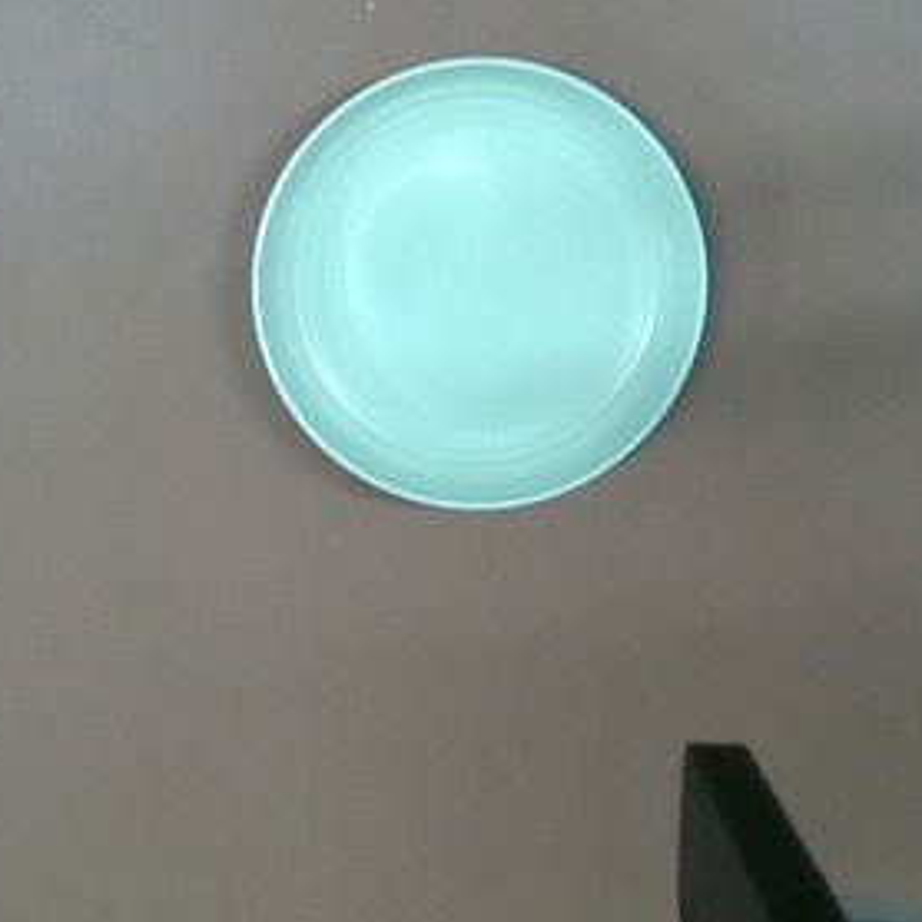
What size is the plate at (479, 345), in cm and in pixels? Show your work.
Actual size ~ 18.3 cm
Edge pixels: (479, 58), (479, 509)
Size in pixels = 509 - 58 = 451 px
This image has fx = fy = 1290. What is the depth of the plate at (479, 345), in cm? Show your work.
Depth = focal length * actual size / size in pixels = 1290 * 18.3 / 451 = 52.3 cm
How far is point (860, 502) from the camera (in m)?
0.54
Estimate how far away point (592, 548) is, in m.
0.55
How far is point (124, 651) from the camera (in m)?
0.56
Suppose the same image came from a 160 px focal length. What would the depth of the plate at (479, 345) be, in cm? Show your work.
Depth = focal length * actual size / size in pixels = 160 * 18.3 / 451 = 6.5 cm
